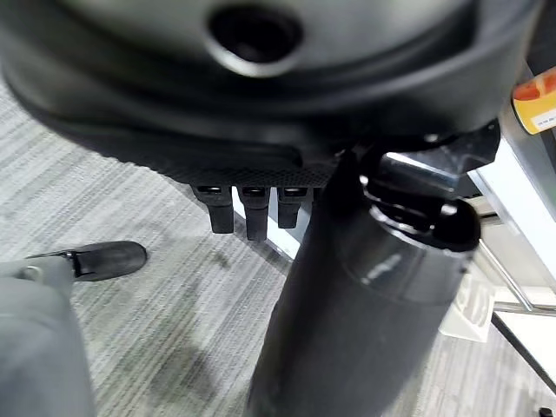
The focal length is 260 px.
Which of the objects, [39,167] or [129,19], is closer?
[129,19]

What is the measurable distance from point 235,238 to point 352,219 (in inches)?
22.51

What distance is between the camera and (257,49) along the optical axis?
49mm

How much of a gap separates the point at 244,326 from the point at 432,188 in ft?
2.02

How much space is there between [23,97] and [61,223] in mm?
586

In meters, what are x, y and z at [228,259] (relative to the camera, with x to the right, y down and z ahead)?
(-0.142, 0.093, 0.604)

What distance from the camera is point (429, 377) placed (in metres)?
0.87

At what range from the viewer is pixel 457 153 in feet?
0.23

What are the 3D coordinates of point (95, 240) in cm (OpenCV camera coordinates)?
(-37.9, 4.2, 51.1)

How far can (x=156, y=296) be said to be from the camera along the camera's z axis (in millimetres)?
537

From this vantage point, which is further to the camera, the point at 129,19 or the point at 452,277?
the point at 452,277

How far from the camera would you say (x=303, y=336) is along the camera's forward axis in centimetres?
7.2

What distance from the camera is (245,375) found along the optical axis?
1.973 ft

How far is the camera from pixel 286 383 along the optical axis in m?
0.08

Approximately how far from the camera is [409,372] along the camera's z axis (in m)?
0.07

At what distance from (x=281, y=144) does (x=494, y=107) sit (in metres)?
0.05

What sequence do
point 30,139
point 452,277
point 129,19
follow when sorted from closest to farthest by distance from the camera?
point 129,19, point 452,277, point 30,139

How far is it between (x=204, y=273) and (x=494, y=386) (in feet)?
4.13

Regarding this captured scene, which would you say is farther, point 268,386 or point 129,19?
point 268,386

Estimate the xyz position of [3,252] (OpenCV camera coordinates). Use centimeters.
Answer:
(-50.8, 6.0, 45.7)

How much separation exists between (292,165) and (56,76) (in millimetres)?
55

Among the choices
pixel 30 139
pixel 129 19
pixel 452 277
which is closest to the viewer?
pixel 129 19

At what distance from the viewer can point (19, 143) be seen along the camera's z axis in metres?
0.48
